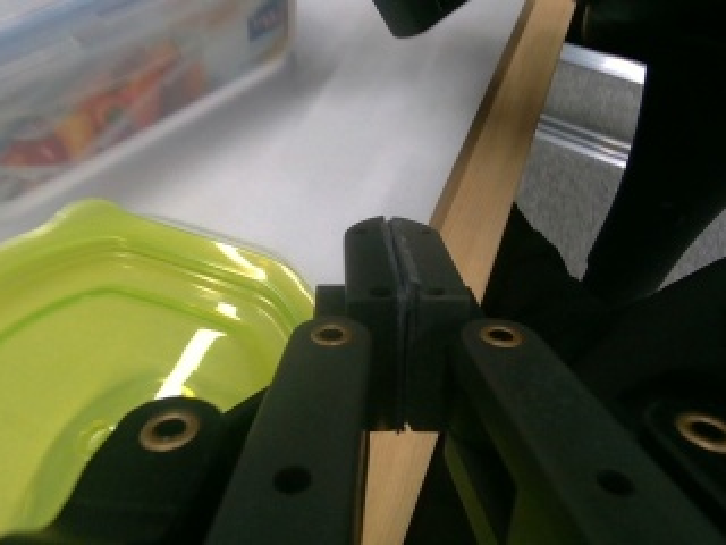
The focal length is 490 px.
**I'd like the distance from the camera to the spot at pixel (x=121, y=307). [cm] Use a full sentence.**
The picture puts the spot at pixel (x=121, y=307) at a depth of 17.1 centimetres.

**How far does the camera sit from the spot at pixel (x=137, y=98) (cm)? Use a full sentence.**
The camera depth at the spot at pixel (x=137, y=98) is 20.0 centimetres.

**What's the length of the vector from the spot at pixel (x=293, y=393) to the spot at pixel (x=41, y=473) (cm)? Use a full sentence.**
The distance of the spot at pixel (x=293, y=393) from the spot at pixel (x=41, y=473) is about 11.1 centimetres.

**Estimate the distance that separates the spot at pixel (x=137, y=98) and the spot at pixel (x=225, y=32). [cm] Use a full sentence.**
The spot at pixel (x=225, y=32) lies at a distance from the spot at pixel (x=137, y=98) of about 4.9 centimetres.

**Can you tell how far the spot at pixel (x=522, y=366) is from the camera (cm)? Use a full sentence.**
From the look of it, the spot at pixel (x=522, y=366) is 7.1 centimetres from the camera.

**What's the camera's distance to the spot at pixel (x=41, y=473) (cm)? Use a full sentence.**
From the lens, the spot at pixel (x=41, y=473) is about 13.3 centimetres away.

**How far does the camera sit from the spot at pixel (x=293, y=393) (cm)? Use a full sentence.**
The range from the camera to the spot at pixel (x=293, y=393) is 6.5 centimetres.

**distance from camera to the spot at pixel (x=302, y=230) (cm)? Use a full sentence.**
From the lens, the spot at pixel (x=302, y=230) is about 20.5 centimetres away.

